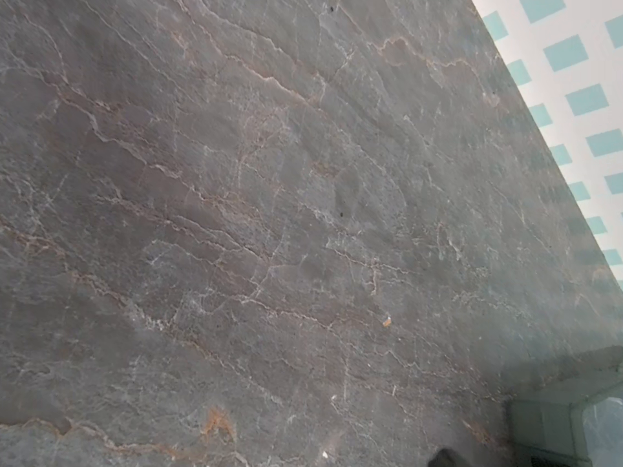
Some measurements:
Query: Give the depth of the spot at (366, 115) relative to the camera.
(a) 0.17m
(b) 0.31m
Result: (b) 0.31m
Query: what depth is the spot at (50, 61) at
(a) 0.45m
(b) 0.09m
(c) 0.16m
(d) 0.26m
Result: (c) 0.16m
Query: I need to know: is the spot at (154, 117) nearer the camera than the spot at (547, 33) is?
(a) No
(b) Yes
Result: (b) Yes
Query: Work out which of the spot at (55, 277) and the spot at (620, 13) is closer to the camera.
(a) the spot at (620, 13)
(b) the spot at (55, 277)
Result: (b) the spot at (55, 277)
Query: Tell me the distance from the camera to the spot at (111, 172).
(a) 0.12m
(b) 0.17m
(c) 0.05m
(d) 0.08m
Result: (b) 0.17m
